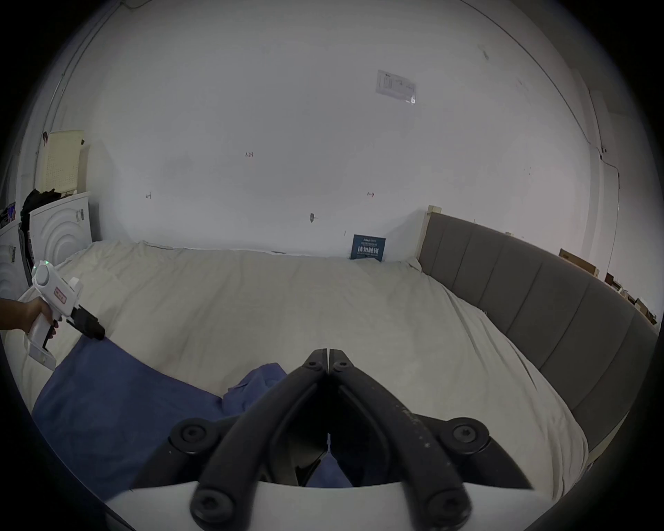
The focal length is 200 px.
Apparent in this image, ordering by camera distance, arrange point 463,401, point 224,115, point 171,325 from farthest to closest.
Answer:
1. point 224,115
2. point 171,325
3. point 463,401

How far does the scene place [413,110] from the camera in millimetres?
770

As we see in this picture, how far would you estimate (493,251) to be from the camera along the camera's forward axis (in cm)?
50.0

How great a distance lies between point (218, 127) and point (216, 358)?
39.55 inches

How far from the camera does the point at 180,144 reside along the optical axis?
2.265 ft

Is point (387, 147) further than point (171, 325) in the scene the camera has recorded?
Yes

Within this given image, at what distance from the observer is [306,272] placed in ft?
2.40

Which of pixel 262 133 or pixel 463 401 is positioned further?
pixel 262 133

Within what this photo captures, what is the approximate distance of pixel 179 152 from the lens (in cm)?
70.7

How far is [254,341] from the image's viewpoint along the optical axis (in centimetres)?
37.0

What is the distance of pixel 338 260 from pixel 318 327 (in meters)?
0.51

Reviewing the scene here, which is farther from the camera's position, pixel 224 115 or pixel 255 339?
pixel 224 115

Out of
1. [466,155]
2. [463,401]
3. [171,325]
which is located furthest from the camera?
[466,155]

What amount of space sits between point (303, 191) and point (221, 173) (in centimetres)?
42.7

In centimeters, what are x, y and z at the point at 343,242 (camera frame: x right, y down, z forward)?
(6.0, -12.1, 100.3)

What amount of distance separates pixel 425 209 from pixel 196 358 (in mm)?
1150

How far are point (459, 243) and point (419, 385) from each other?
593 mm

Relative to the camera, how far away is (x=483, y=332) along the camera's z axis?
42.5 centimetres

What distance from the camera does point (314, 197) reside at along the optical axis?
2.970 ft

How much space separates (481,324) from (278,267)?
0.72 m

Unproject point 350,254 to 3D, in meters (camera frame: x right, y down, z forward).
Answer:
(0.097, -0.058, 1.032)

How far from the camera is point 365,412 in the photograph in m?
0.06

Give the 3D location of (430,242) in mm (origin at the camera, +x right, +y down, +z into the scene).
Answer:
(479, -114, 876)
